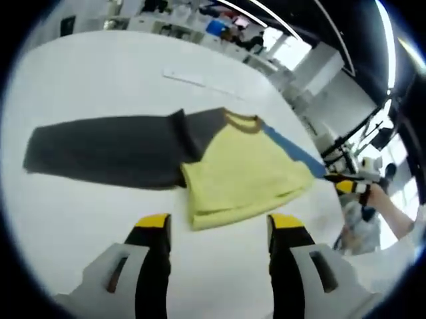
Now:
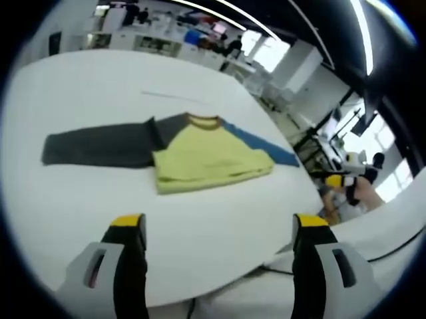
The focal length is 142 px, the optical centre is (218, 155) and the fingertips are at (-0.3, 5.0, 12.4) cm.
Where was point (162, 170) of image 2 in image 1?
[197, 193]
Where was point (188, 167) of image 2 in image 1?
[231, 189]
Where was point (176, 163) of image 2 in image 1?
[215, 182]
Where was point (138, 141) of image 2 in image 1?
[160, 144]
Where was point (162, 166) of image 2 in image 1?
[196, 186]
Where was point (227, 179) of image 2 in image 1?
[273, 202]
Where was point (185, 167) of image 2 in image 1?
[228, 188]
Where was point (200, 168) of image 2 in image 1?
[243, 189]
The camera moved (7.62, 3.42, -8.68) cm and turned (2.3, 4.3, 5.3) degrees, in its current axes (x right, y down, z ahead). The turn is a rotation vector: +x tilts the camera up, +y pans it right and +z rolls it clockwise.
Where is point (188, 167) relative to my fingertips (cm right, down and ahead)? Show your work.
In image 1: (231, 189)
Lens distortion: small
With the camera's turn undone = (231, 189) rotated by (-2.3, -4.3, -5.3) degrees = (224, 194)
Parallax in x = 224 - 188 = 36 px
Pixels from centre = 224 - 218 = 6 px
Depth = (focal length * move right - pixels from centre * move ahead) / parallax = (142 * 7.62 - 6 * (-8.68)) / 36 = (1082.04 - (-52.08)) / 36 = 1134.12 / 36 = 31.5 cm
Right of the camera ~ -6.9 cm
Down from the camera ~ 2.7 cm
Offset = (right, down, depth) - fingertips = (-6.9, 2.7, 31.5) - (-0.3, 5.0, 12.4) = (-6.6, -2.3, 19.1) cm
Between the fingers? no
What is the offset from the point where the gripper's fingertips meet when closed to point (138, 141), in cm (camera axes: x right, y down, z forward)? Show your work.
In image 1: (160, 144)
Lens distortion: too large to triangulate
Estimated depth ~ 28.7 cm
Right of the camera ~ -18.4 cm
Down from the camera ~ -3.4 cm
Offset = (right, down, depth) - fingertips = (-18.4, -3.4, 28.7) - (-0.3, 5.0, 12.4) = (-18.1, -8.4, 16.3) cm
Between the fingers? no
